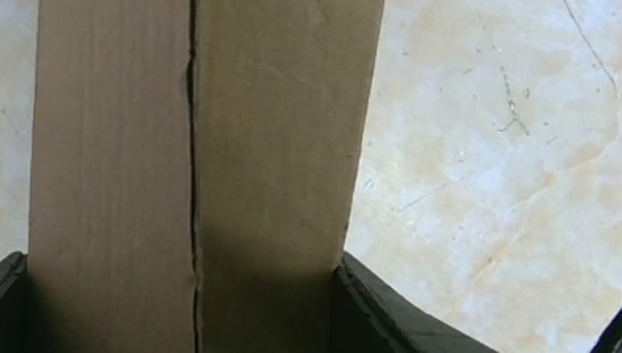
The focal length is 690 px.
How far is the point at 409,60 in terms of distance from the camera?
30.8cm

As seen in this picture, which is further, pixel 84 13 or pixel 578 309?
pixel 578 309

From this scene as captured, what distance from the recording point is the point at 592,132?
0.324 metres

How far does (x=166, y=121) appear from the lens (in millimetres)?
101

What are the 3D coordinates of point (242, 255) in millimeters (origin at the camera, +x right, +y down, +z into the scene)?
(-12, 14, 120)

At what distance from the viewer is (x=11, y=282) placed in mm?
117

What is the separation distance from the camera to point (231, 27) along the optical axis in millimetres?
109

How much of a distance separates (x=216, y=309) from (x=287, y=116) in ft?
0.117

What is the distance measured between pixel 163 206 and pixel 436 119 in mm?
228

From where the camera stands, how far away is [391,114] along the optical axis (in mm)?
312

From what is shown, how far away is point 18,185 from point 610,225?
0.882ft

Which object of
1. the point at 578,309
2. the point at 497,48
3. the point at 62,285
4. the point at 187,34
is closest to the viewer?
the point at 187,34

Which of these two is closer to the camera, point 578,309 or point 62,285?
point 62,285

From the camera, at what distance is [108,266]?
110mm

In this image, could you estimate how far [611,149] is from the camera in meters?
0.326

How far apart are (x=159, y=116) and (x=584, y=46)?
0.846ft

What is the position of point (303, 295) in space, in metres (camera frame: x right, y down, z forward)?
(-0.002, 0.022, 0.130)

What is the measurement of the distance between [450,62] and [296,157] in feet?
0.665

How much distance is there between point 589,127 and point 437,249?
0.083 metres

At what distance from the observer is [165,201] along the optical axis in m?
0.102

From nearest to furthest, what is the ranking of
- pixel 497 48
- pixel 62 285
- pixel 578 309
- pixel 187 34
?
pixel 187 34, pixel 62 285, pixel 497 48, pixel 578 309

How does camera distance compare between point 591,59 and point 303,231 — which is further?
point 591,59

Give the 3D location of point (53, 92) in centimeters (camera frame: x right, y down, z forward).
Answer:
(-4.6, -1.5, 11.8)
